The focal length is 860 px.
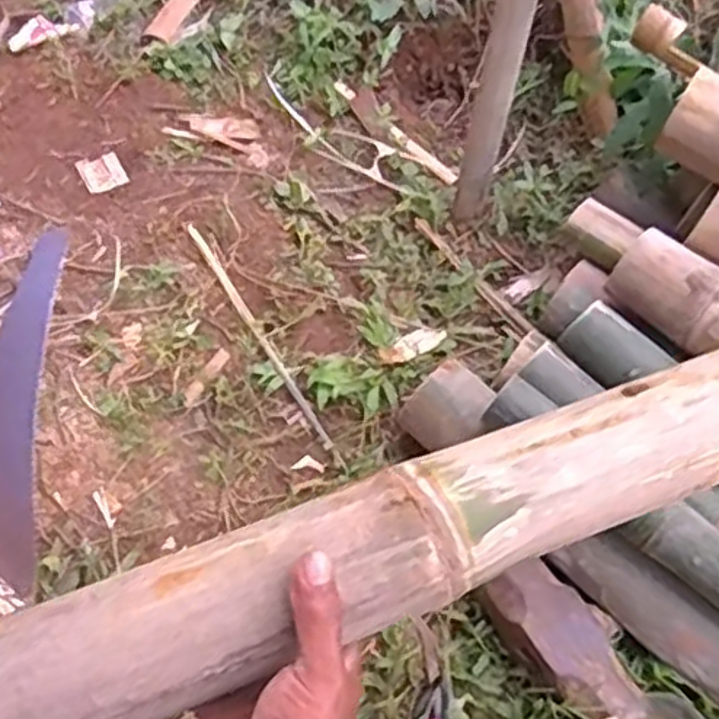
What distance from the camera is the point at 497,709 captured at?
73.8 cm

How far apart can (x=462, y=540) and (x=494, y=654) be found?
355 millimetres

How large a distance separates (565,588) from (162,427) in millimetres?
415

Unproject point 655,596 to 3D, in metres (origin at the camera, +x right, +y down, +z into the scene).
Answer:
(0.251, 0.201, 0.737)

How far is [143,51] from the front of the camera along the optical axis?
1.190 metres

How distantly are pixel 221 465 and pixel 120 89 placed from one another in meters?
0.595

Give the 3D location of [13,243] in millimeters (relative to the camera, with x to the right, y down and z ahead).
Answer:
(-403, -135, 984)

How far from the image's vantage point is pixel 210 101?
115.8 centimetres

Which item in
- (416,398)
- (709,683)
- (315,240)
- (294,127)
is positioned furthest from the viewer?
(294,127)

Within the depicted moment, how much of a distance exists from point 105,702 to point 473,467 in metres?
0.225

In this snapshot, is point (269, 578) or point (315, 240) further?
point (315, 240)

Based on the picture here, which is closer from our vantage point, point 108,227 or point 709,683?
point 709,683

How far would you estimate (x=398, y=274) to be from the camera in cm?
100.5

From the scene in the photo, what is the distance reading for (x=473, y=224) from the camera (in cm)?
105.0

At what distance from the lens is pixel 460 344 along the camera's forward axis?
38.20 inches

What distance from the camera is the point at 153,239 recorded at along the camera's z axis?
3.296 feet

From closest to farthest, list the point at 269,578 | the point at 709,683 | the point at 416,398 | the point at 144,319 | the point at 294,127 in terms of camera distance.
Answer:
the point at 269,578 < the point at 709,683 < the point at 416,398 < the point at 144,319 < the point at 294,127

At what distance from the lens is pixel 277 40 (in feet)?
4.002

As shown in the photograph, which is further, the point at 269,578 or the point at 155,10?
the point at 155,10

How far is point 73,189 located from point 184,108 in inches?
8.03

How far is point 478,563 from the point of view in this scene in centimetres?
46.3

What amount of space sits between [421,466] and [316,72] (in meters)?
0.834

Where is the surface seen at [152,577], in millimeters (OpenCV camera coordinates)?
(-109, 114, 442)
